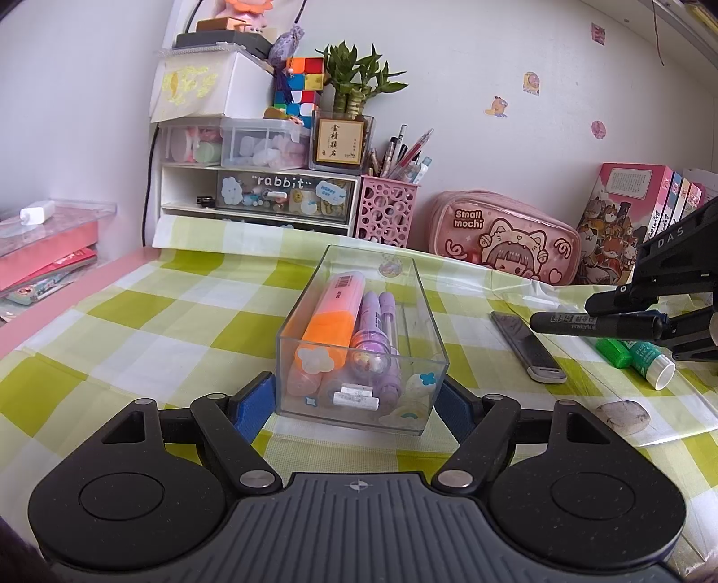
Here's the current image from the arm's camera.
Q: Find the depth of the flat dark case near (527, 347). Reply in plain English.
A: In camera coordinates, the flat dark case near (527, 347) has a depth of 25 cm.
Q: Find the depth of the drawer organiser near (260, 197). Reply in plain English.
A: In camera coordinates, the drawer organiser near (260, 197) has a depth of 33 cm.
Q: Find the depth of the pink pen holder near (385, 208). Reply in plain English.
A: In camera coordinates, the pink pen holder near (385, 208) has a depth of 42 cm.
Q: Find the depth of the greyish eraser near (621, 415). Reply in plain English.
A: In camera coordinates, the greyish eraser near (621, 415) has a depth of 16 cm.
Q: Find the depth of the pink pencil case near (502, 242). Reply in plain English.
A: In camera coordinates, the pink pencil case near (502, 242) has a depth of 40 cm.
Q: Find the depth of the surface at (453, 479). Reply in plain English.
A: In camera coordinates, the surface at (453, 479) has a depth of 6 cm.
